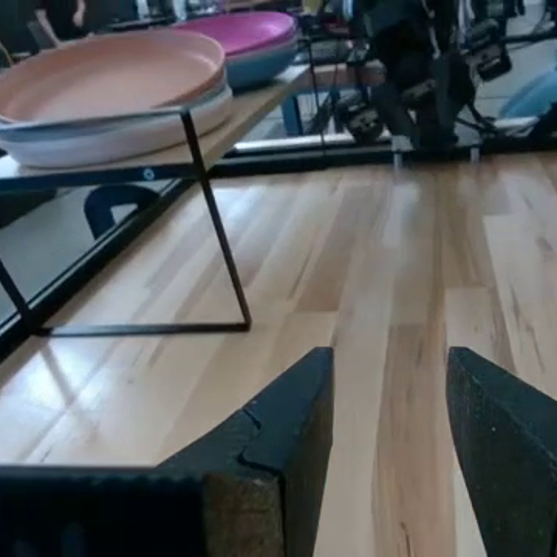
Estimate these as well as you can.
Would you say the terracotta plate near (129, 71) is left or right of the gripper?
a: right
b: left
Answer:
b
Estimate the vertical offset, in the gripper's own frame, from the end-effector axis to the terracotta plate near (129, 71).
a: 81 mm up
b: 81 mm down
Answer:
a
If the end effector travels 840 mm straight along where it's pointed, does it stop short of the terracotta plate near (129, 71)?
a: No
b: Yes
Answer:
a
